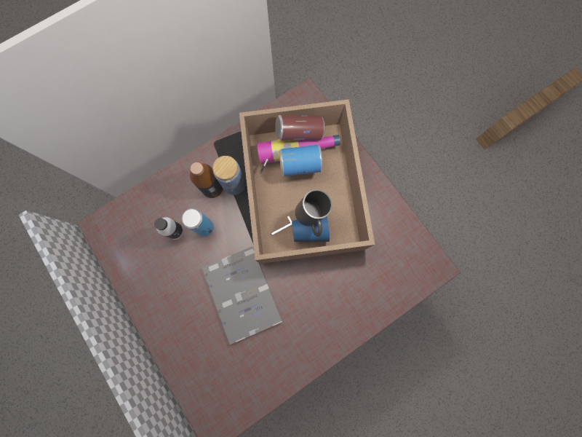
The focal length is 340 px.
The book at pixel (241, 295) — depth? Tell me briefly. Estimated at 0.939 metres.
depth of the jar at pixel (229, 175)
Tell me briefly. Around 0.867 metres.
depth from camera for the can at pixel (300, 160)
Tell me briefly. Close to 0.899 metres.
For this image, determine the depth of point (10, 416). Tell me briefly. It's about 1.655 metres away.
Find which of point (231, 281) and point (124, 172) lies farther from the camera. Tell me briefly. Point (124, 172) lies farther out.
